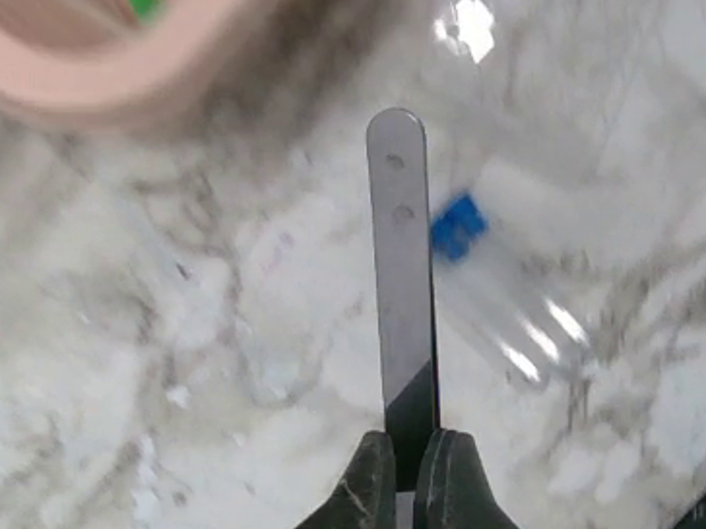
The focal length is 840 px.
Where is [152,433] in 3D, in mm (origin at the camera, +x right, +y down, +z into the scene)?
(-73, 63, 318)

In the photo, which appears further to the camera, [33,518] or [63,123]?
[33,518]

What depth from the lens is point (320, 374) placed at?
32.6 centimetres

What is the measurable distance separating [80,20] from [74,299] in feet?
0.329

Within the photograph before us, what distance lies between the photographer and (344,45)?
1.115 ft

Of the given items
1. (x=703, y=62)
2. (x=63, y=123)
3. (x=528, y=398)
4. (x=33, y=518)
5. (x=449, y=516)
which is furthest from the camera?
(x=703, y=62)

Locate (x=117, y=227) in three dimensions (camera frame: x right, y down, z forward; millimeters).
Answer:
(-85, -13, 325)

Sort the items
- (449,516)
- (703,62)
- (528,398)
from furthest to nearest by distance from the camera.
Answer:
(703,62)
(528,398)
(449,516)

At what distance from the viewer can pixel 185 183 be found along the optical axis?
1.078ft

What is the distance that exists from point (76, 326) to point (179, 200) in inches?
2.33

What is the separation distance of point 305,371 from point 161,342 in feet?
0.176

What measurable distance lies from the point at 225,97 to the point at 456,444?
9.07 inches

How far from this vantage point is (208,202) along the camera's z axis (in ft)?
1.078

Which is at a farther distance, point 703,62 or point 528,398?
point 703,62

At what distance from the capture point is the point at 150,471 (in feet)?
1.040

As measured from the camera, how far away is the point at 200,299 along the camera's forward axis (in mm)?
325

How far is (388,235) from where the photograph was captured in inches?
5.01

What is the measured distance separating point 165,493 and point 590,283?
0.186m

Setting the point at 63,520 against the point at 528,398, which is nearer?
the point at 63,520

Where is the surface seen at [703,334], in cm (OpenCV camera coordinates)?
(15.0, 2.9, 34.3)

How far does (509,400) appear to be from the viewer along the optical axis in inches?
13.09

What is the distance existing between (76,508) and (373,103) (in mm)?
188

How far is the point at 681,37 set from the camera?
0.355 m
